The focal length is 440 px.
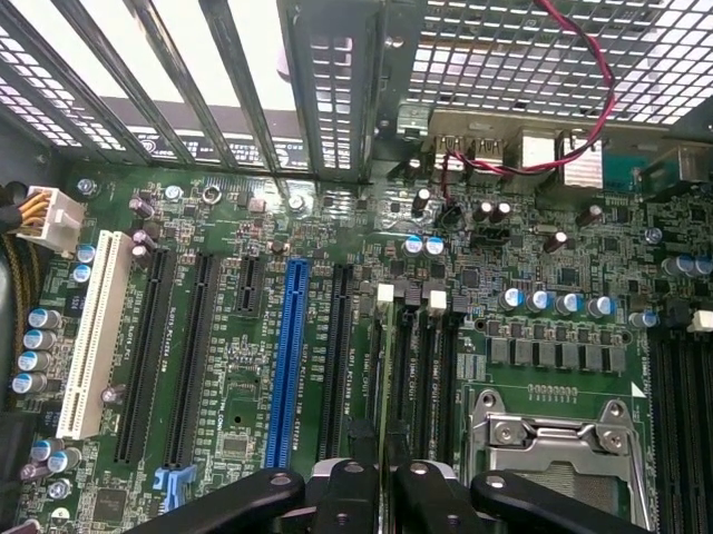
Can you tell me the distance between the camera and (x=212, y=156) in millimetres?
199

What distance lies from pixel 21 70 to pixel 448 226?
175 mm

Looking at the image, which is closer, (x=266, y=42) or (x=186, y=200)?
(x=266, y=42)

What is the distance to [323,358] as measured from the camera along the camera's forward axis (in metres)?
0.194

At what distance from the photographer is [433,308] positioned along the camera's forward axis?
0.593 ft

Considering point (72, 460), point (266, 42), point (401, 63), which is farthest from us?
point (72, 460)

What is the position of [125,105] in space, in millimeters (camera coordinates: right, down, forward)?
(-87, -63, 165)

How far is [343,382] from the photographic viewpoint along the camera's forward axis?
191 mm

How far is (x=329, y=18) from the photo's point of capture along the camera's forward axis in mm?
113

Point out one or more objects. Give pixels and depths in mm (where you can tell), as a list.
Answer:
- ram (387,389)
- CPU socket (557,445): 181 mm

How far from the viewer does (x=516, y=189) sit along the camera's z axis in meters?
0.208

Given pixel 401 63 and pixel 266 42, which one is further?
pixel 401 63

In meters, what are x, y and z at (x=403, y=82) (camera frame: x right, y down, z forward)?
(0.019, -0.073, 0.168)

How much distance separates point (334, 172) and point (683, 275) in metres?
0.170

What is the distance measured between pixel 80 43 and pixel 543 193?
18.8 centimetres

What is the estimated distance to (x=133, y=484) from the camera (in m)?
0.181

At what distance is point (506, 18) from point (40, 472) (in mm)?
237

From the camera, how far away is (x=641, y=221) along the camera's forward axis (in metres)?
0.211
